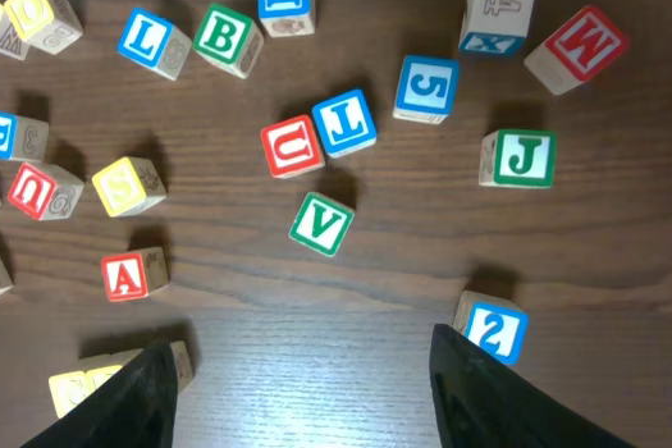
<question>Drawing a vertical line through the red-faced cube at x=289, y=136, how many of the block at x=589, y=42 and the red-faced cube at x=289, y=136 lie strictly to its left in the picture: none or one?</question>
<answer>none</answer>
<question>If this photo were flipped top to bottom, would the block at x=589, y=42 appear to the left or right of the red-faced cube at x=289, y=136?</question>
<answer>right</answer>
